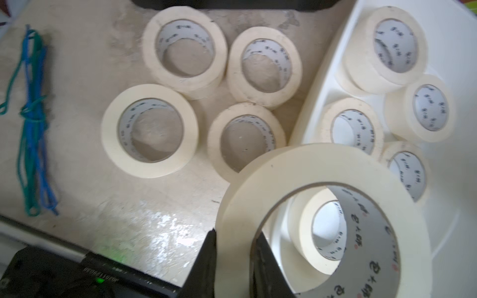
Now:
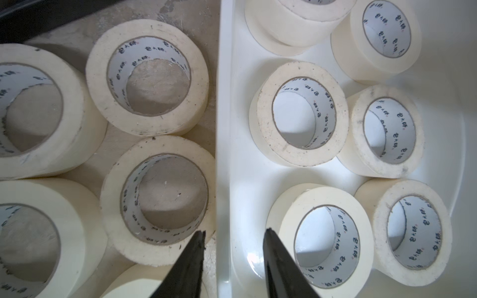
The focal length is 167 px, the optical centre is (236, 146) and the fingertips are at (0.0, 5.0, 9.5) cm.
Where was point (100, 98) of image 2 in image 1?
[234, 65]
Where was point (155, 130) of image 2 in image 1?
[257, 100]
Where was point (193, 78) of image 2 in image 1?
[291, 79]
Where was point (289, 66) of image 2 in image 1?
[353, 100]
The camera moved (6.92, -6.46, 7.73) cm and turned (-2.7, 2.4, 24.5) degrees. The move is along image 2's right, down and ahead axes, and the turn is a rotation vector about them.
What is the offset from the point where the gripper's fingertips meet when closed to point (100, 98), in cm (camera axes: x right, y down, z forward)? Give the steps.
Match in image 1: (234, 65)
Lens distortion: small
Corrected for the turn = (234, 65) rotated by (2.7, -2.4, -24.5) degrees = (191, 65)
Parallax in x = 191 − 100 = 91 px
Pixels from centre = 191 − 236 = -45 px
Depth = (focal length × move right − pixels from centre × move ahead) ÷ parallax = (167 × 6.92 − (-45) × 7.73) ÷ 91 = (1155.64 − (-347.85)) ÷ 91 = 1503.49 ÷ 91 = 16.5 cm
Right of the camera ≈ -13.5 cm
Down from the camera ≈ -4.4 cm
Offset = (right, down, depth) − fingertips = (-13.5, -4.4, 16.5) − (0.0, 5.0, 9.5) = (-13.5, -9.4, 7.0) cm
Between the fingers? no
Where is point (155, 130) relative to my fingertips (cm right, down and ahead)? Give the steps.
Match in image 1: (257, 100)
Lens distortion: small
Corrected for the turn = (257, 100) rotated by (2.7, -2.4, -24.5) degrees = (228, 89)
Parallax in x = 228 − 155 = 73 px
Pixels from centre = 228 − 236 = -8 px
Depth = (focal length × move right − pixels from centre × move ahead) ÷ parallax = (167 × 6.92 − (-8) × 7.73) ÷ 73 = (1155.64 − (-61.84)) ÷ 73 = 1217.48 ÷ 73 = 16.7 cm
Right of the camera = (x − centre x) × depth ÷ focal length = (155 − 236) × 16.7 ÷ 167 = -8.1 cm
Down from the camera = (y − centre y) × depth ÷ focal length = (130 − 146) × 16.7 ÷ 167 = -1.6 cm
Offset = (right, down, depth) − fingertips = (-8.1, -1.6, 16.7) − (0.0, 5.0, 9.5) = (-8.1, -6.6, 7.2) cm
Between the fingers? no
